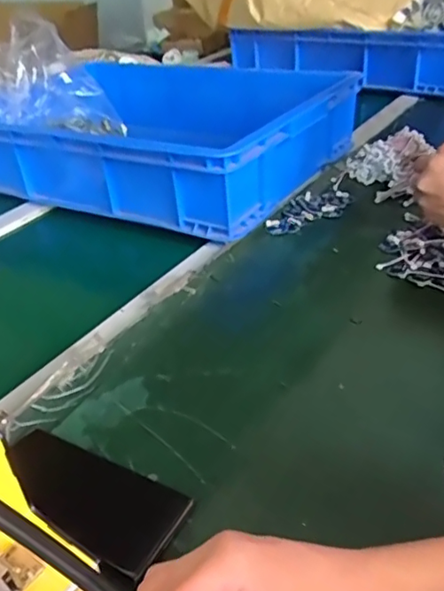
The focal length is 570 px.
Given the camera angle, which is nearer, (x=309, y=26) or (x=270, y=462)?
(x=270, y=462)

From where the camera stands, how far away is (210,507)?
1.322 ft

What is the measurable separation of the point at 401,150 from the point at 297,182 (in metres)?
0.16

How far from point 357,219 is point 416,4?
0.99 m

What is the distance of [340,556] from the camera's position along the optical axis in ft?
0.92

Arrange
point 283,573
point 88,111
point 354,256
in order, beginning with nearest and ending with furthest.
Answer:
point 283,573, point 354,256, point 88,111

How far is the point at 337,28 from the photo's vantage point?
132.6 centimetres

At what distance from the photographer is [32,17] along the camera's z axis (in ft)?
3.33

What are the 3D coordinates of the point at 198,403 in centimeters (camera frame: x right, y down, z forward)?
(-2.0, 9.6, 49.6)

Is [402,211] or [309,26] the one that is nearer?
[402,211]

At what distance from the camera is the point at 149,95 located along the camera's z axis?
1173mm

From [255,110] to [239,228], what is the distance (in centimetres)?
42.8

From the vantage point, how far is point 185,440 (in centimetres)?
46.2

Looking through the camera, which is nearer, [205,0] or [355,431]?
[355,431]

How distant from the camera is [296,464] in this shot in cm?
44.1

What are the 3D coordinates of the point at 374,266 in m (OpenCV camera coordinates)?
(0.184, -0.035, 0.696)

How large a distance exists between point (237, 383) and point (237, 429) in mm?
57

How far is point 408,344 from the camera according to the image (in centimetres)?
56.7

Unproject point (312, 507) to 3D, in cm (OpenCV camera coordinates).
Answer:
(6.6, 15.3, 40.2)

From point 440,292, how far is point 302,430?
0.27 metres

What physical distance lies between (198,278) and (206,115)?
1.955 feet

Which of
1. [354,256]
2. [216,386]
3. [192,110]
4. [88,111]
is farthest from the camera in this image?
[192,110]

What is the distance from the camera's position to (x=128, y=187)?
0.80m
